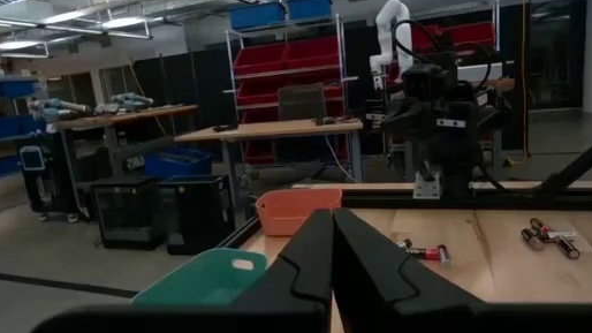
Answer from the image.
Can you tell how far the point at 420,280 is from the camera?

6.4 centimeters.

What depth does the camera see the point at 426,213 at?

70.1 centimeters.

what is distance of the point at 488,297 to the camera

43.3 centimeters.

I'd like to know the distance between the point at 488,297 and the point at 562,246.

17.8 centimeters.

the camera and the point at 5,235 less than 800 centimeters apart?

Yes.

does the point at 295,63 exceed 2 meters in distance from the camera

Yes.

